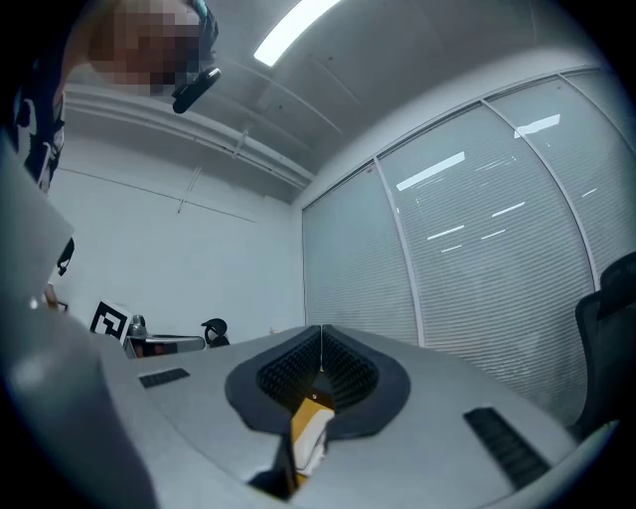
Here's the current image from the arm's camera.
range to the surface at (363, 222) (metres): 1.241
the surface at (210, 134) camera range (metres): 1.148
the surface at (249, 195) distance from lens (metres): 1.834
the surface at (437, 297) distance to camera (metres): 0.724
